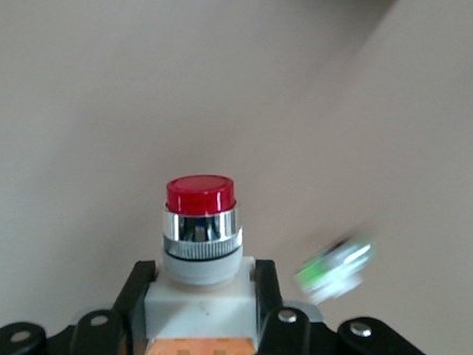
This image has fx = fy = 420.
- Before the grasp: does the red button fit within a 40mm grip aperture?
- yes
